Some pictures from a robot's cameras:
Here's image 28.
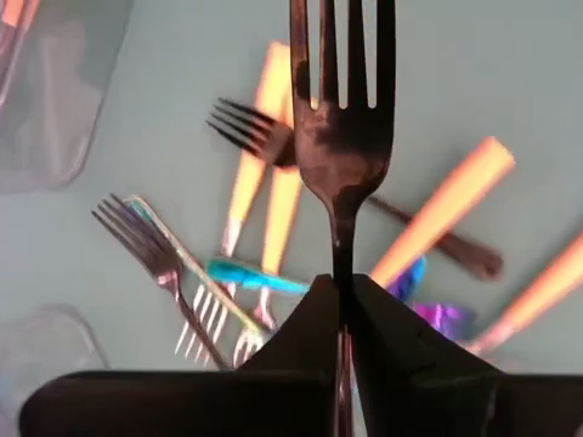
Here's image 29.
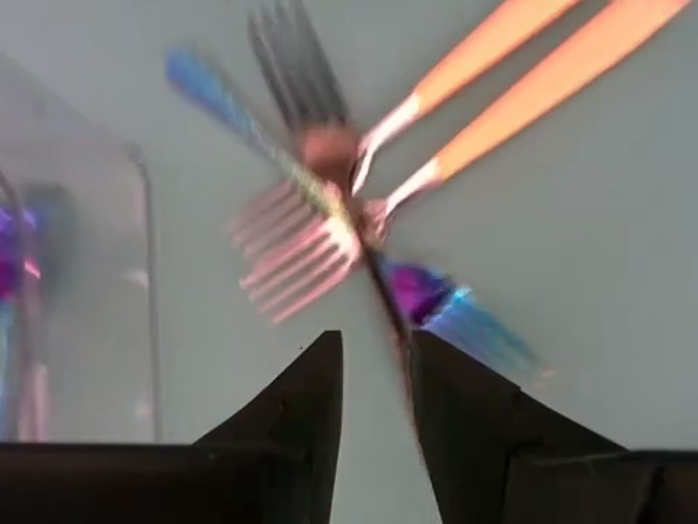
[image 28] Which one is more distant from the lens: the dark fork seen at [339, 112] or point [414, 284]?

point [414, 284]

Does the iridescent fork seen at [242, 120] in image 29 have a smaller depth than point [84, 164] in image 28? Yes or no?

yes

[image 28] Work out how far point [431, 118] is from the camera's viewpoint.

24cm

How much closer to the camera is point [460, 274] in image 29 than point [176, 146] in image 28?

6cm

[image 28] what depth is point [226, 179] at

25cm

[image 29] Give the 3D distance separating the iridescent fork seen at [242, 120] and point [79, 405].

15cm

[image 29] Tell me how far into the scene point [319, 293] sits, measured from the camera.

20cm

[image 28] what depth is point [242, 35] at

25cm

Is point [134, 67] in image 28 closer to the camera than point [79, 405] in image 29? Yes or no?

no

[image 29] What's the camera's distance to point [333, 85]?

20cm

